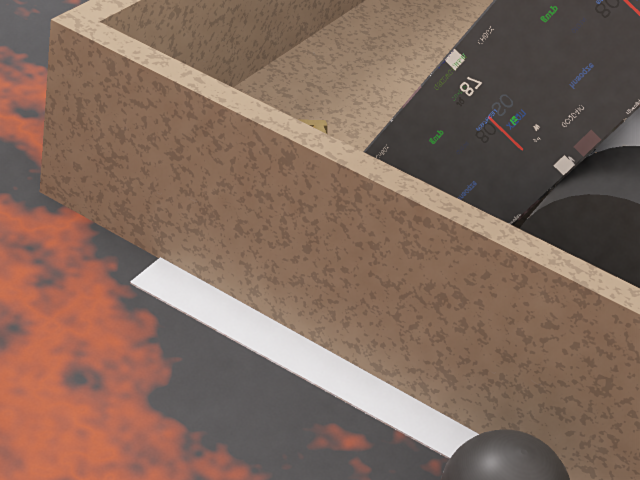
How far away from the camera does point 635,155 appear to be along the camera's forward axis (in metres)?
0.438

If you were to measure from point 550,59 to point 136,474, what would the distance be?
0.189 m

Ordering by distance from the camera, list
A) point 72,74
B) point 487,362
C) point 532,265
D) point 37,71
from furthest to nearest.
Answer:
1. point 37,71
2. point 72,74
3. point 487,362
4. point 532,265

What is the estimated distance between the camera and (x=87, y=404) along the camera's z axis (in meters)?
0.403

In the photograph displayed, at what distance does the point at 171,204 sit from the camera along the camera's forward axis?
44.9 cm

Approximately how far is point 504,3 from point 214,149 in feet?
0.355

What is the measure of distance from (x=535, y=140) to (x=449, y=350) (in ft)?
0.264

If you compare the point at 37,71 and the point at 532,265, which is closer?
the point at 532,265

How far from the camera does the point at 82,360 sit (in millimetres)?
418

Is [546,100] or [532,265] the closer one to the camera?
[532,265]

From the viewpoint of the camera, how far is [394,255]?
407 millimetres

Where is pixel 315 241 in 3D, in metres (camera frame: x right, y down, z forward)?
(-0.002, 0.001, 0.422)

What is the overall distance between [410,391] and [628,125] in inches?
5.12

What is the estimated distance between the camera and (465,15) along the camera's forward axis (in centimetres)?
66.1

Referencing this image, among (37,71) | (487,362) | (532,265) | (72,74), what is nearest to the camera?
(532,265)

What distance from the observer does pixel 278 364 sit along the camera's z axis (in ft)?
1.422

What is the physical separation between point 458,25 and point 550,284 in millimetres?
296

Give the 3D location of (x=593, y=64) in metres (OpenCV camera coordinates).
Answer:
(0.089, -0.057, 0.412)

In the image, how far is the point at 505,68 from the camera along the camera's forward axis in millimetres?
429

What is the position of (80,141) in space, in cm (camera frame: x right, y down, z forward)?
(-8.7, -3.6, 45.8)

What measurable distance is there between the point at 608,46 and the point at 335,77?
200mm

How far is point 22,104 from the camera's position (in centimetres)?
52.6
